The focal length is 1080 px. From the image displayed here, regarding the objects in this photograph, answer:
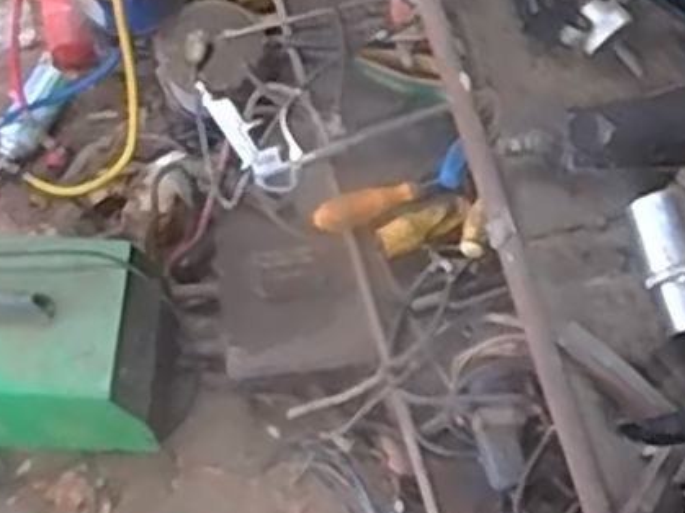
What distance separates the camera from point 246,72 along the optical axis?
5.210 ft

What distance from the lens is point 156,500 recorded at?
5.028ft

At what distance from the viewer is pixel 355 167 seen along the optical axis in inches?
47.14

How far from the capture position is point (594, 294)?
60.7 centimetres

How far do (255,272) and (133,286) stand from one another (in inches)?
9.14

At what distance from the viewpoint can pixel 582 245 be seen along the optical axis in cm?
62.3

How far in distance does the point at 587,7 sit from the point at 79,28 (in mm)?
1232

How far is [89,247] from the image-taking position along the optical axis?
1356 mm

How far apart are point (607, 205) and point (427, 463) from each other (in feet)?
1.484

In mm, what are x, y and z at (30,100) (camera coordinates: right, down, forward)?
(-467, -230, 1636)

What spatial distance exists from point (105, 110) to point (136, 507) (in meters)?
0.624

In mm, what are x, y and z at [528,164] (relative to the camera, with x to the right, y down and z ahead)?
(111, -54, 645)

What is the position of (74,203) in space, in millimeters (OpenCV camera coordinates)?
(-396, -75, 1602)

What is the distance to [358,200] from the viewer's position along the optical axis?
1123 millimetres

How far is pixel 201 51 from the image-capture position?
159.3 cm

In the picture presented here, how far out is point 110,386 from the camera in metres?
1.288
